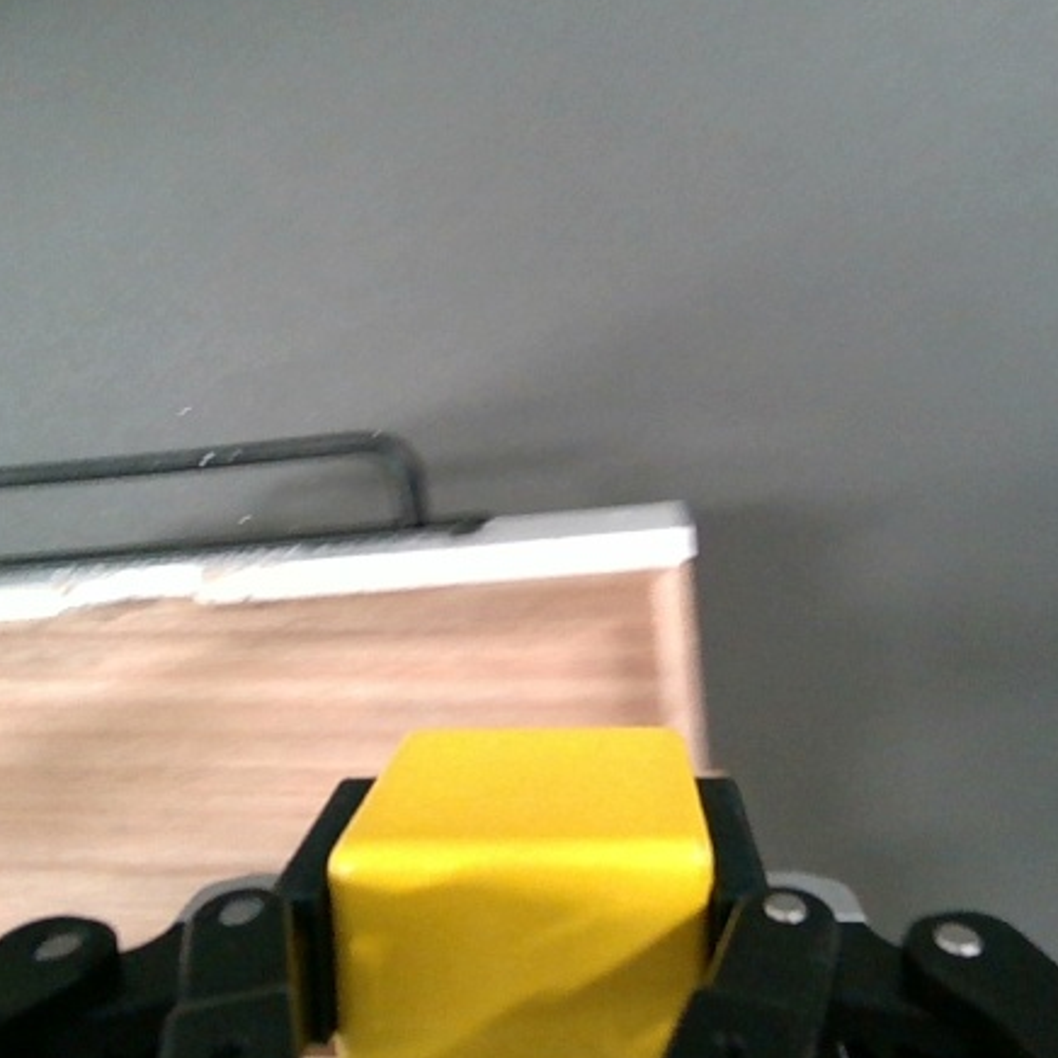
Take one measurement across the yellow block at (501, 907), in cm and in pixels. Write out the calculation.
True span ≈ 4.6 cm
Edges: (333, 907), (704, 907)
Span in pixels = 704 - 333 = 371 px
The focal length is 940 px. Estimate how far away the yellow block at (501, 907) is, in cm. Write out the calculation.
Depth = focal length * true span / span in pixels = 940 * 4.6 / 371 = 11.7 cm
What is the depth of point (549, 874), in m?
0.114
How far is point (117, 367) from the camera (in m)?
0.433
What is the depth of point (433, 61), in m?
0.414
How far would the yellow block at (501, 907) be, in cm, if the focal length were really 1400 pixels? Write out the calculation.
Depth = focal length * true span / span in pixels = 1400 * 4.6 / 371 = 17.4 cm
